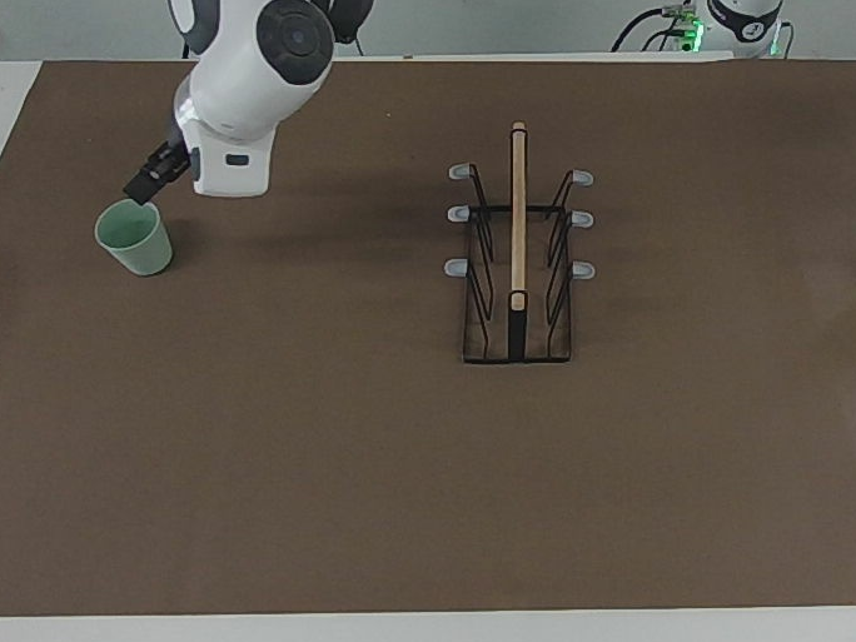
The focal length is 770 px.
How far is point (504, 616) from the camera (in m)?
0.781
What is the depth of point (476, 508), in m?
0.841
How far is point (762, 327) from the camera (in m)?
0.975
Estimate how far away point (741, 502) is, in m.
0.850
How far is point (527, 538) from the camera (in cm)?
82.5
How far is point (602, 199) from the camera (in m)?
1.087
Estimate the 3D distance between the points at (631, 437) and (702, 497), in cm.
9.9
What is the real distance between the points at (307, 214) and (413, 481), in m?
0.402
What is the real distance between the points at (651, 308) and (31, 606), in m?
0.752
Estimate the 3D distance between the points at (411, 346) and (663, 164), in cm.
45.6
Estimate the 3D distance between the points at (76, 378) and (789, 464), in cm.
84.3
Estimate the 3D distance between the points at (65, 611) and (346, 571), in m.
0.280
